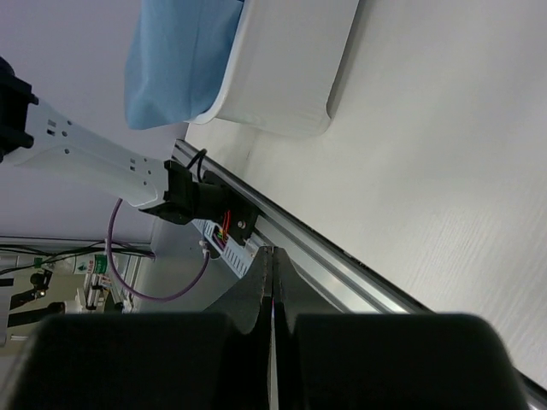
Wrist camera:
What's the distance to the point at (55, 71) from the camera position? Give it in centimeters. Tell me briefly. Somewhere near 63.4 centimetres.
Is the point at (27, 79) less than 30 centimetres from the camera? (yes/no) no
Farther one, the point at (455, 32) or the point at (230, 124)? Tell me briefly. The point at (230, 124) is more distant.
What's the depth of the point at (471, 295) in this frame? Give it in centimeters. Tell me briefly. Estimated at 27.9 centimetres.
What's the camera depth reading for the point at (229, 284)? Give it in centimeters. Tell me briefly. About 56.7 centimetres.
